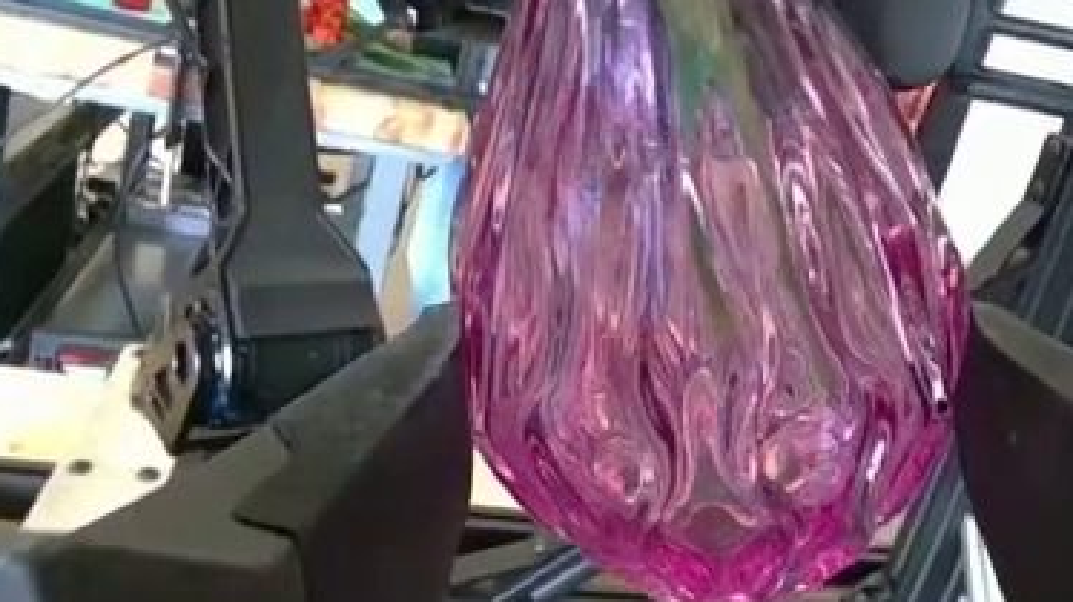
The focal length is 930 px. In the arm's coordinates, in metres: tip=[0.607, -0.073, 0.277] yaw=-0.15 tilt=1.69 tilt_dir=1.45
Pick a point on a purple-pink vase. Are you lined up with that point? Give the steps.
Purple-pink vase: at (712, 273)
Going straight down, the gripper lands at: (717, 359)
Error right in the picture ≈ -0.005 m
Error up in the picture ≈ -0.012 m (measured in the arm's xy plane; from this camera angle, the point appears above the landing spot)
Picture right, in the arm's axes = (cos(yaw), sin(yaw)) = (cos(-0.15), sin(-0.15)) = (0.989, -0.149)
Picture up, in the arm's axes = (-sin(yaw), cos(yaw)) = (0.149, 0.989)
Move = error right · picture right + error up · picture up = -0.005 · (0.989, -0.149) + (-0.012) · (0.149, 0.989) = (-0.007, -0.011) m
New position = tip + move = (0.607, -0.073) + (-0.007, -0.011) = (0.600, -0.084) m
Length of the move = √((-0.007)² + (-0.011)²) = 0.013 m
Lined up (within 0.02 m)? 0.013 < 0.02, so yes
